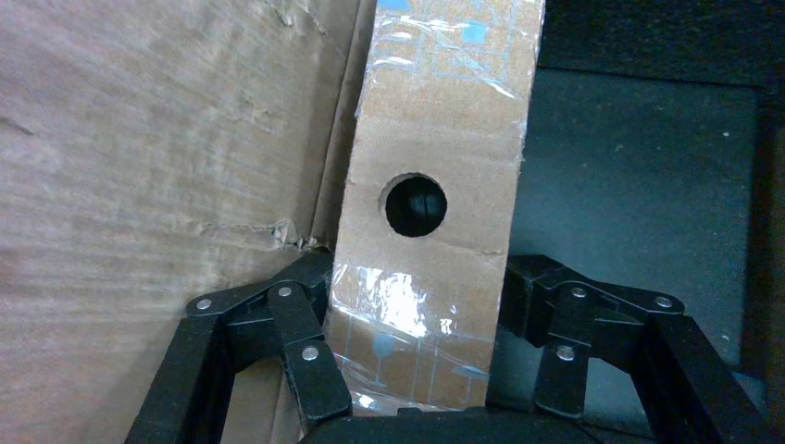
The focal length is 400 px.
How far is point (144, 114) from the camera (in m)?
0.090
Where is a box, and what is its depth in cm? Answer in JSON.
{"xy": [434, 166], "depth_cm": 12.5}
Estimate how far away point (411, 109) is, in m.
0.127
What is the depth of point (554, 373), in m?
0.086
